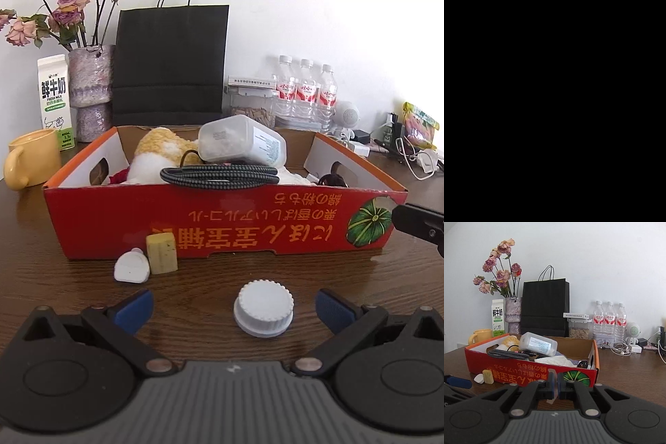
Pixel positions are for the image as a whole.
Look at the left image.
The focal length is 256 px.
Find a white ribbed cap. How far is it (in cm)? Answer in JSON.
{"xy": [264, 312], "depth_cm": 15.4}
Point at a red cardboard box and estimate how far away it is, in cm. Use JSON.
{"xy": [223, 222], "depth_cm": 19.4}
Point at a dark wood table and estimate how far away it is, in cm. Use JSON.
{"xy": [305, 273], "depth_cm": 21.0}
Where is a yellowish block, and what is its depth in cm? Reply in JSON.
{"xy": [162, 254], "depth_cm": 18.6}
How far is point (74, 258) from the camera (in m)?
0.194
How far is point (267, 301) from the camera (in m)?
0.162
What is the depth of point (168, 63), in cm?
46.1
